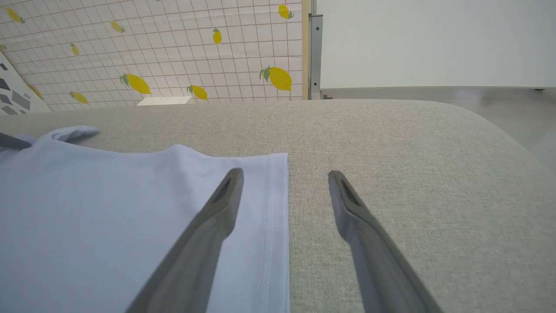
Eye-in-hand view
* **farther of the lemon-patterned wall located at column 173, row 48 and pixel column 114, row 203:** The lemon-patterned wall located at column 173, row 48.
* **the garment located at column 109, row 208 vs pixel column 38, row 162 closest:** The garment located at column 109, row 208.
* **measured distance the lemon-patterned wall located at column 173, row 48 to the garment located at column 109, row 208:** 67.2 centimeters.
